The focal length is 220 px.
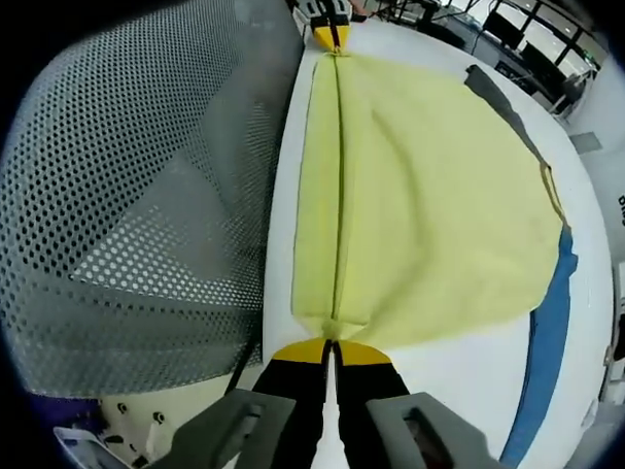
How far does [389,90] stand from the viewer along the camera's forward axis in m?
0.203

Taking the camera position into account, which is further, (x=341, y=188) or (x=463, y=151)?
(x=463, y=151)

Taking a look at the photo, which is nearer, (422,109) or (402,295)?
(402,295)

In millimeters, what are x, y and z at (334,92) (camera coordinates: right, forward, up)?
(20, 192, 149)

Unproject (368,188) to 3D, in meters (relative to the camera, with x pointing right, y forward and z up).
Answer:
(0.042, 0.161, 0.036)

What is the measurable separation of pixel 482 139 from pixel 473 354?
242 mm

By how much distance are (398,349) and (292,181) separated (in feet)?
0.476

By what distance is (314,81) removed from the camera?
19.7 cm

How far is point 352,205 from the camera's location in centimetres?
15.4

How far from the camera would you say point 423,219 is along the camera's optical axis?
155 millimetres

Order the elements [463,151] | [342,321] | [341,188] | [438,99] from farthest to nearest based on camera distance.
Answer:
[438,99] → [463,151] → [341,188] → [342,321]

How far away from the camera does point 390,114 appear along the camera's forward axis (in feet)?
0.610

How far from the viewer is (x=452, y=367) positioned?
0.120 m

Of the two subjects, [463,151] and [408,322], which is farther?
[463,151]

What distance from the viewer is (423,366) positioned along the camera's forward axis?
12.1 cm

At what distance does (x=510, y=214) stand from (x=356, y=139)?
18.3cm

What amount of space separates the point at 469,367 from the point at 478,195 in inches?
6.32

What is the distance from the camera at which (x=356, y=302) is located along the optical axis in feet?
0.447

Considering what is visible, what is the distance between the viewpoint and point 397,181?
16.6cm

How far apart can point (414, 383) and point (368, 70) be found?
0.338m

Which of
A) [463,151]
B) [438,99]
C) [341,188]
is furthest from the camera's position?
[438,99]

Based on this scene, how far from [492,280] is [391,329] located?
0.105 meters

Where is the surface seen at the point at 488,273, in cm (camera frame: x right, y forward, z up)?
(15.0, 14.0, -3.3)
